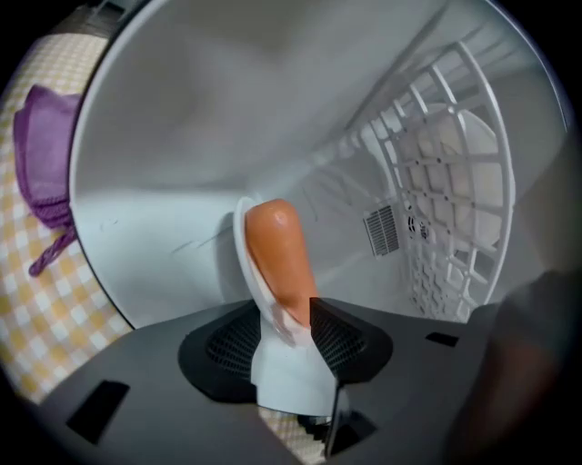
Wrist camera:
Looking through the camera, the surface at (236, 321) is about 0.066 m away.
Looking through the camera, the surface at (356, 324) is about 0.051 m away.
Looking through the camera, the surface at (253, 308) is about 0.083 m away.
Looking through the camera, the surface at (244, 309) is about 0.077 m away.
Looking through the camera, the surface at (210, 332) is about 0.048 m away.
